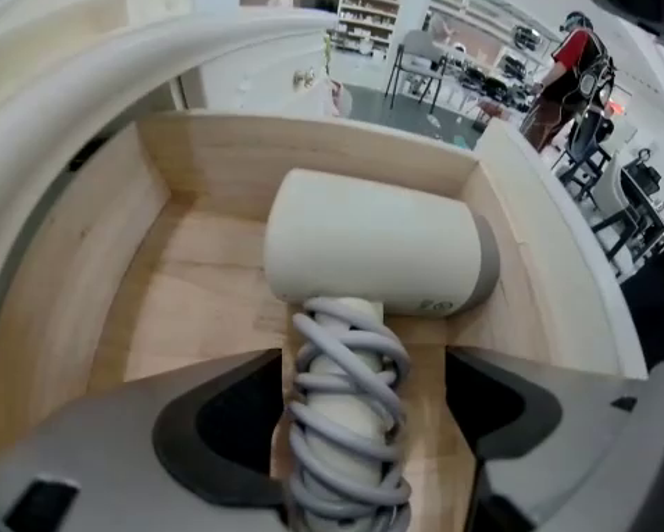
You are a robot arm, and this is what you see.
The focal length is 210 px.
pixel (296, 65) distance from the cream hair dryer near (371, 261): 14 in.
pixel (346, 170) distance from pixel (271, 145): 2 in.
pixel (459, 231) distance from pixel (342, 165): 3 in.
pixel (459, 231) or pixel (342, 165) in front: Pixel (459, 231).
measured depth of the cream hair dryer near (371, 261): 4 in.
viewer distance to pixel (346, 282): 4 in.
